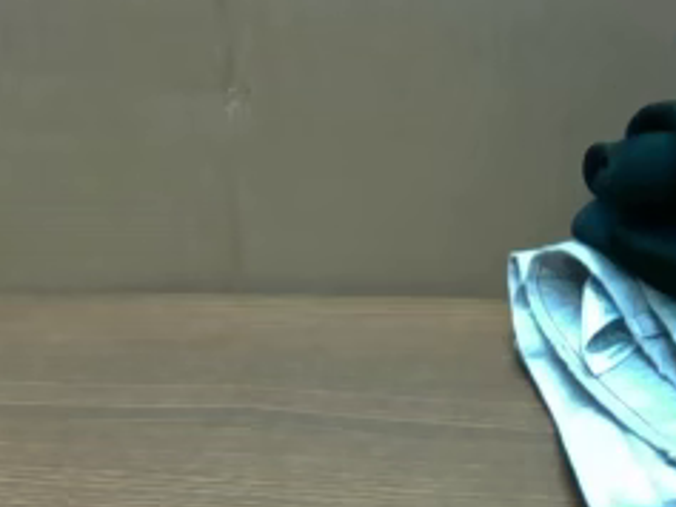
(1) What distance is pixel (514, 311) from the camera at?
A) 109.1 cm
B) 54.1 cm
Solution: B
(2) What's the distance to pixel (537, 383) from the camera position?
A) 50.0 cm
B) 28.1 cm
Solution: A
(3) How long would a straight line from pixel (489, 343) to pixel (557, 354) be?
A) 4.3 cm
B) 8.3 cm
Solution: B
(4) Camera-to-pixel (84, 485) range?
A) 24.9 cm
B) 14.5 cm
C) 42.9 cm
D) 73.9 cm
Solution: C
